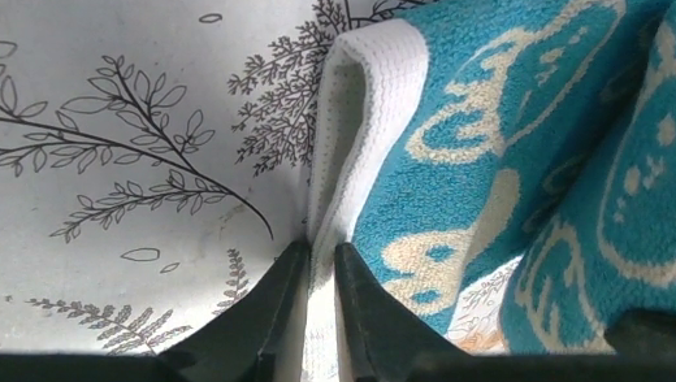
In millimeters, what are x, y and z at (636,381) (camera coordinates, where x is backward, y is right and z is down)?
(-34, 18, 11)

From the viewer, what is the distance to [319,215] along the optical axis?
0.460ft

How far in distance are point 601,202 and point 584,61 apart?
40 millimetres

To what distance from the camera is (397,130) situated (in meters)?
0.117

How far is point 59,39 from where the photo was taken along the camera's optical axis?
0.079 m

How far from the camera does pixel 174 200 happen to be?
113 mm

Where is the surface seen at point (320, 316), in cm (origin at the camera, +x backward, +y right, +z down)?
(-17.4, -0.6, 3.9)

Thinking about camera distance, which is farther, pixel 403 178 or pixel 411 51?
pixel 403 178

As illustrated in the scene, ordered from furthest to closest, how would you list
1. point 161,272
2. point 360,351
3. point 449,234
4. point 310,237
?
1. point 449,234
2. point 310,237
3. point 161,272
4. point 360,351

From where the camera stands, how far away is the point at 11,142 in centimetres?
8.5

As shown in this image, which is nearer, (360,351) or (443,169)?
(360,351)

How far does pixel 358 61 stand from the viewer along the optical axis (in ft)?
0.340

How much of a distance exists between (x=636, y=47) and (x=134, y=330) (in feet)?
0.495

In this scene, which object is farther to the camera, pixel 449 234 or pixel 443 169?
pixel 449 234

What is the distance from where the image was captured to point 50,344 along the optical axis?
4.70 inches

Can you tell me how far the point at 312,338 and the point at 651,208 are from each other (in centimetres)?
10.6

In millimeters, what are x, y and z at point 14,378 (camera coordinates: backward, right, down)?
(-33, -19, 11)

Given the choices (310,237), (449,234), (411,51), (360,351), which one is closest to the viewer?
(360,351)

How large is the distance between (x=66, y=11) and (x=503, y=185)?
12.7 centimetres

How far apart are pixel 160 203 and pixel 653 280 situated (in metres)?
0.115

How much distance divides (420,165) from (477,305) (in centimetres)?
14.9

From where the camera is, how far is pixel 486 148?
148 millimetres

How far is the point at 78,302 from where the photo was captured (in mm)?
116
